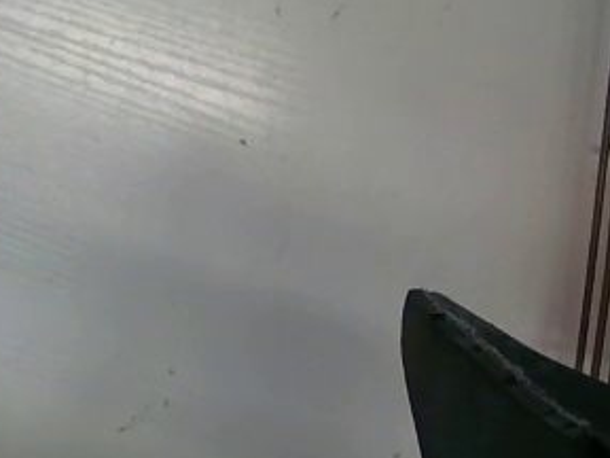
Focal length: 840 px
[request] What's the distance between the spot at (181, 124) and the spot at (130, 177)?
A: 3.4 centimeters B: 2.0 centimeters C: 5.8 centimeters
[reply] A
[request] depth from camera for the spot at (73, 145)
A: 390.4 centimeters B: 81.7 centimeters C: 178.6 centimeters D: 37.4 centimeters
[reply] D
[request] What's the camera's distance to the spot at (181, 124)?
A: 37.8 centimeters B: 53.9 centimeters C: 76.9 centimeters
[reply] A
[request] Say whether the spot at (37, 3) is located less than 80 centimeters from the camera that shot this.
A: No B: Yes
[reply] B
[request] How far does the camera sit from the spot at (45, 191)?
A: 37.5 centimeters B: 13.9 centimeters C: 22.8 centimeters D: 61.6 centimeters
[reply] A
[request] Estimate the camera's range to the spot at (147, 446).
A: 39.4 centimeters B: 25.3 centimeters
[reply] A
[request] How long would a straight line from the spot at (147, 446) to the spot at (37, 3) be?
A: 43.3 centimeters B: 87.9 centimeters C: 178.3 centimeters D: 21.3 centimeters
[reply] D
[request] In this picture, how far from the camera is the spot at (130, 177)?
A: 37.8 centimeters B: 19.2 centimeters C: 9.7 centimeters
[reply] A
